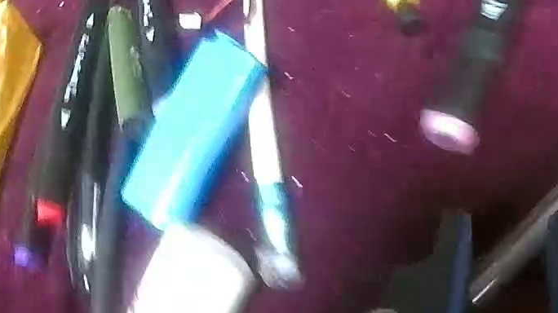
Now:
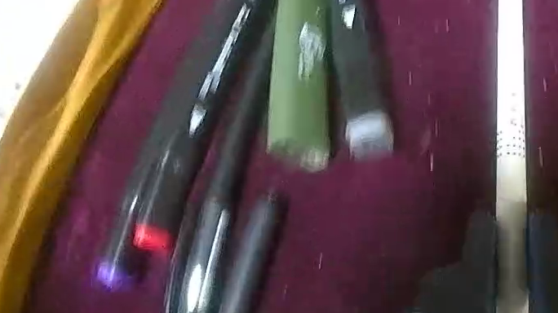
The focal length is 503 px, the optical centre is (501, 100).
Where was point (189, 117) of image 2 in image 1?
[60, 117]
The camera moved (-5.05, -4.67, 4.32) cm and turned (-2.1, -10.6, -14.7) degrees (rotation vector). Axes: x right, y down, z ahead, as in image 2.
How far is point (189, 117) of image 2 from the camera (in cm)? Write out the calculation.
Match in image 1: (60, 117)
Lens distortion: too large to triangulate
Depth: about 14.0 cm
